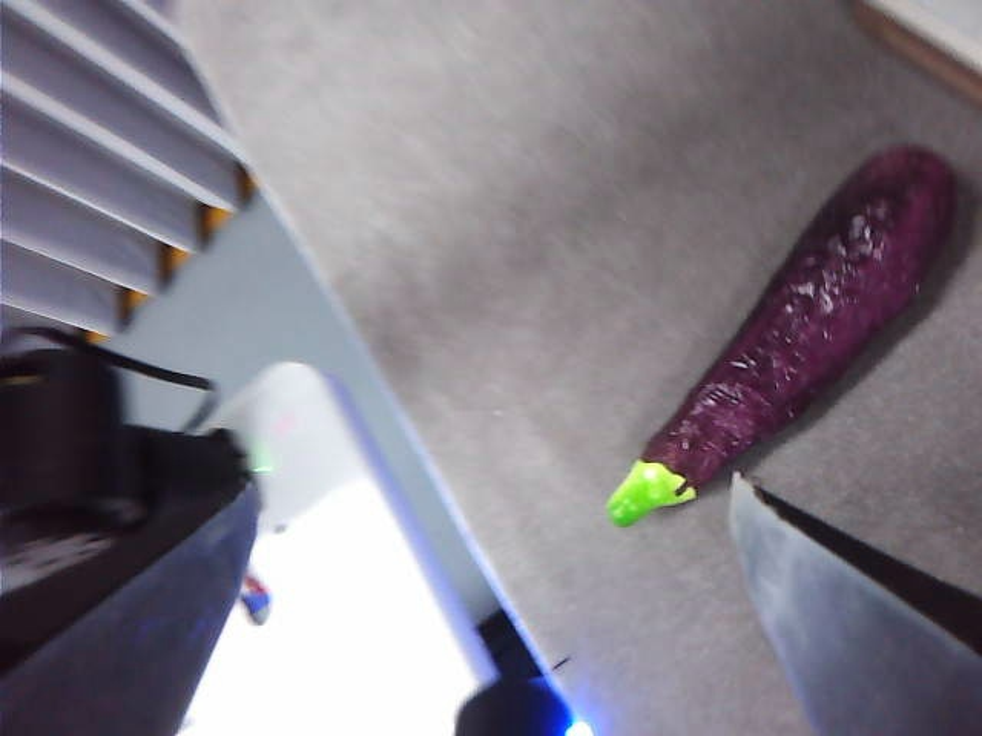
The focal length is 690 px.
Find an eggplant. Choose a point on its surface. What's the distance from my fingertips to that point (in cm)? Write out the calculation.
Where the fingertips would meet: pixel (502, 499), depth ≈ 13.4 cm
Eggplant: pixel (856, 264), depth ≈ 23.7 cm
Forward = object depth − fingertip depth = 23.7 − 13.4 = 10.3 cm
Right of the fingertips ≈ 12.1 cm
Down from the fingertips ≈ -6.1 cm
Straight-line distance = √(forward² + right² + down²) = √(10.3² + 12.1² + (-6.1)²) = 17.0 cm
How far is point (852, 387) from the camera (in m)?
0.261
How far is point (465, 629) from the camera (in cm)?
30.7
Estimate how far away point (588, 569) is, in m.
0.286
